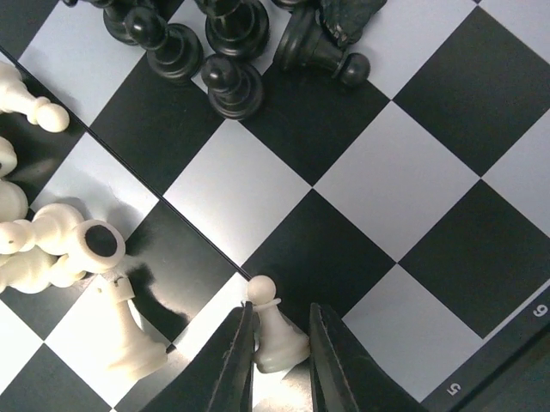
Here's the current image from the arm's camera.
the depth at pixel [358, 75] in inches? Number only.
3.3
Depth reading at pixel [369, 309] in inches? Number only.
3.7
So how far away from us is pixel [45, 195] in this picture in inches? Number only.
4.2
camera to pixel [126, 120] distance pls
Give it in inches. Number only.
3.9
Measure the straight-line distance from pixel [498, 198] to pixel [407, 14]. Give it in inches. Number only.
2.1
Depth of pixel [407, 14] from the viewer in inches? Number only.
3.4
